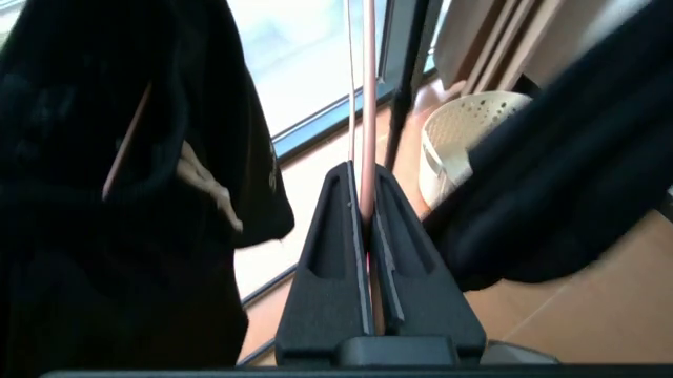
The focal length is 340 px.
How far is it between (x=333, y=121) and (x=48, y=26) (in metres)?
1.311

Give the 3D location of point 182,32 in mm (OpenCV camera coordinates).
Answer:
(-137, -141, 309)

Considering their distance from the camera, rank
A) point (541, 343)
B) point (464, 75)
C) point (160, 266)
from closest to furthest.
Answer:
point (160, 266) < point (541, 343) < point (464, 75)

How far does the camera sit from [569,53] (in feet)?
4.185

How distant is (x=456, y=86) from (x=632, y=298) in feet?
3.393

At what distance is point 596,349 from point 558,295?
0.178m

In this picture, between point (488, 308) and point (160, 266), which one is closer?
point (160, 266)

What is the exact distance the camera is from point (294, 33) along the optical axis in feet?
3.864

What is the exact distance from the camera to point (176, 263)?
0.970ft

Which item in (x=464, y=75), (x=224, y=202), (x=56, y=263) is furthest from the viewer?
(x=464, y=75)

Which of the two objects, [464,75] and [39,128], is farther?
[464,75]

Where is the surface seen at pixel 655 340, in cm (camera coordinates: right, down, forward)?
(101.0, 48.4, 108.3)

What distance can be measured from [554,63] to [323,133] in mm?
961

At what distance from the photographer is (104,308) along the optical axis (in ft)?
0.753

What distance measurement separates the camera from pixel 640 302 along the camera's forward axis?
3.716ft

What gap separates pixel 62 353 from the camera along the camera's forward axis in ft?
0.677

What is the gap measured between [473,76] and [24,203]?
153.3 cm

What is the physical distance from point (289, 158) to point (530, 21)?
1.004m

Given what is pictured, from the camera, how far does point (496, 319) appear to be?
1132mm

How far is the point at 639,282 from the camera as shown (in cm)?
116.0

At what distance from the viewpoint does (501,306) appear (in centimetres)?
115.0

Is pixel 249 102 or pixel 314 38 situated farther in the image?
pixel 314 38

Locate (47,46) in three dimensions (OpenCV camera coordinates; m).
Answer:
(-0.194, -0.095, 0.232)
